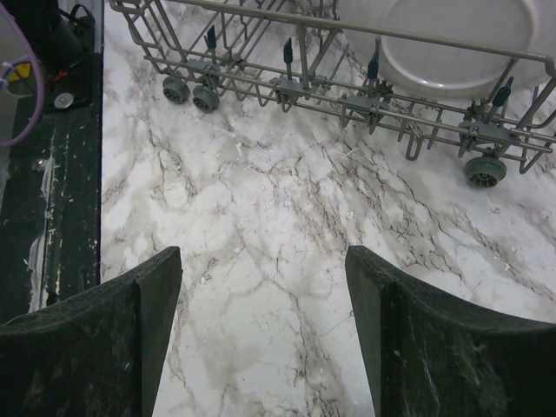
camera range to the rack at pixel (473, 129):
28.8 cm.
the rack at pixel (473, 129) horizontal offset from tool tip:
Right: 17.4 cm.
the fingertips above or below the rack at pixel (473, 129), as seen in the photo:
Below.
